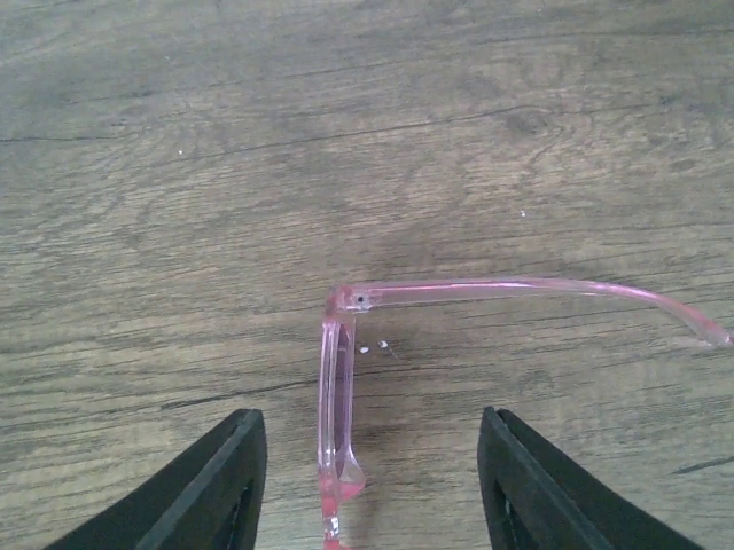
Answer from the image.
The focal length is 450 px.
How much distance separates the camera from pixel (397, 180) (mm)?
202 millimetres
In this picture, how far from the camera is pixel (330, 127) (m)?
0.213 metres
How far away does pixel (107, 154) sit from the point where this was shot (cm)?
21.6 centimetres
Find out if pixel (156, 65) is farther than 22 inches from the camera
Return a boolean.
false
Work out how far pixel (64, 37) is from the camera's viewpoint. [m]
0.243 metres
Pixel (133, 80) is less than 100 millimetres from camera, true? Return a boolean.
false
